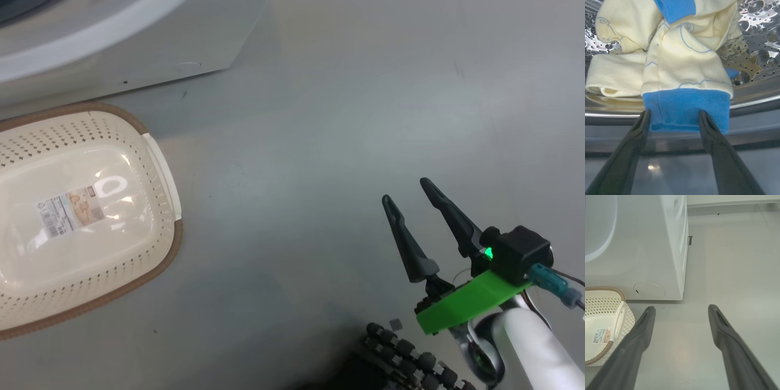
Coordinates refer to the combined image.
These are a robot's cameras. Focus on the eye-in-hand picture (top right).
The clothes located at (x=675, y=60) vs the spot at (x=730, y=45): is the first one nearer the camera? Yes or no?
Yes
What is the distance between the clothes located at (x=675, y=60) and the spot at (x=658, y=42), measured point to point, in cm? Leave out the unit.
2.7
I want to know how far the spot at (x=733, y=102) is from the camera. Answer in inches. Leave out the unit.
4.5
